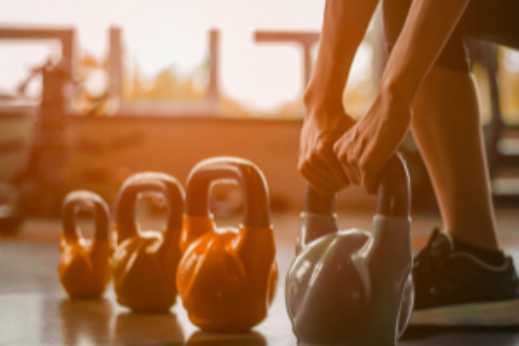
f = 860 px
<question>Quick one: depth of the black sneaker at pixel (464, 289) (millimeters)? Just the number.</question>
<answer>1483</answer>
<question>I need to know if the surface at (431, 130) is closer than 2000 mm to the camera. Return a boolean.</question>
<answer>True</answer>
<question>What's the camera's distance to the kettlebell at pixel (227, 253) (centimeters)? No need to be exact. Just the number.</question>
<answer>139</answer>
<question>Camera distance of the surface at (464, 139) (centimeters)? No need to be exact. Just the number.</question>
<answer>153</answer>
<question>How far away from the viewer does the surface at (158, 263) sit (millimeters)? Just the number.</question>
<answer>1572</answer>
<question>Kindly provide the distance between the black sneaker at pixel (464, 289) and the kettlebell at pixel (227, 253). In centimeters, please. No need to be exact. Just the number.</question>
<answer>41</answer>
